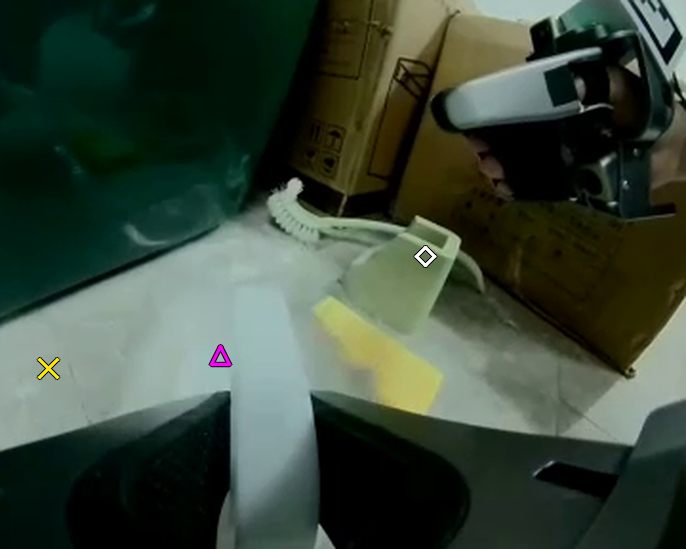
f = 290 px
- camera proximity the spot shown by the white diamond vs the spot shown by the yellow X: the spot shown by the yellow X
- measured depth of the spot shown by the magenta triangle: 24cm
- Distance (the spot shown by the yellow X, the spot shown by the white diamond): 37cm
